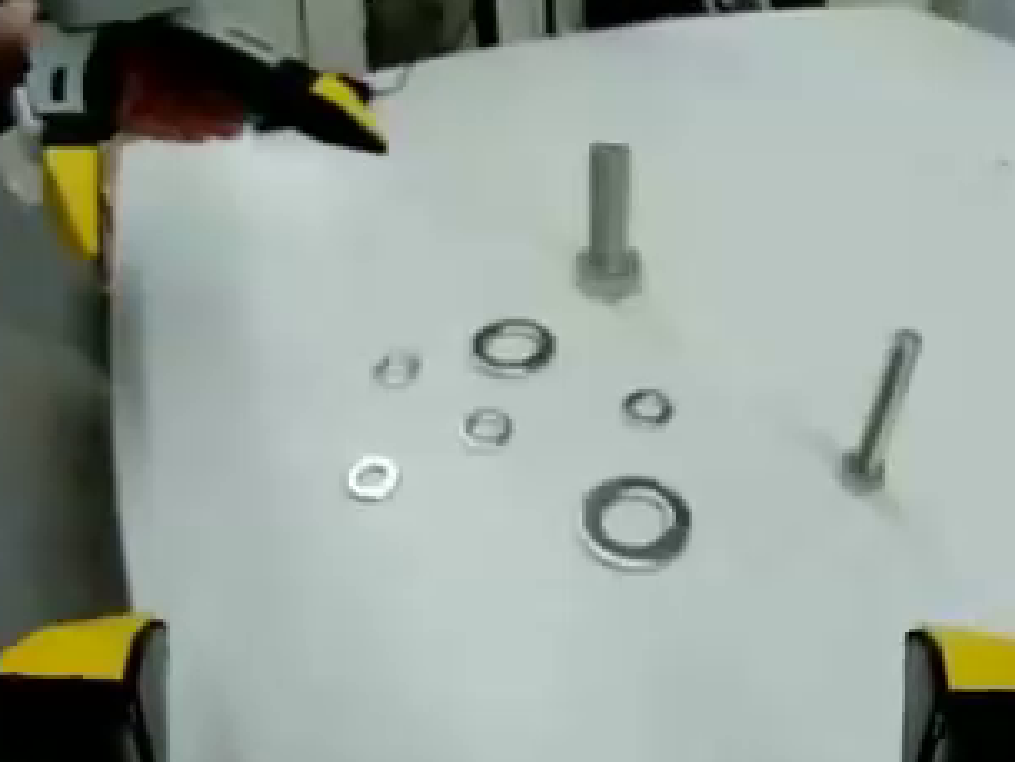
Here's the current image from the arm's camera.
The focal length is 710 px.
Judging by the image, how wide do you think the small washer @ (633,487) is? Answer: About 0.034 m across.
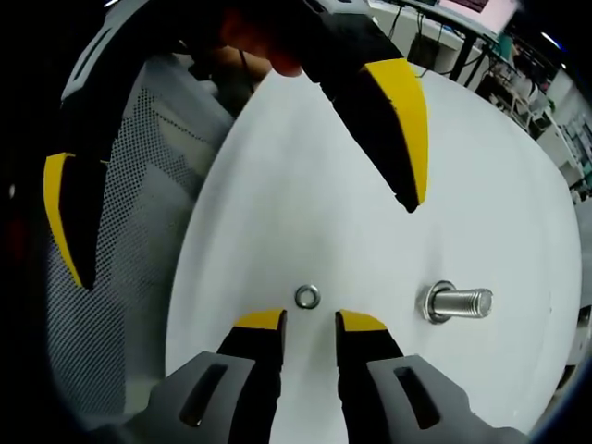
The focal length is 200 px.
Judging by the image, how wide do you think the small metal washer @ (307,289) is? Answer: About 0.020 m across.
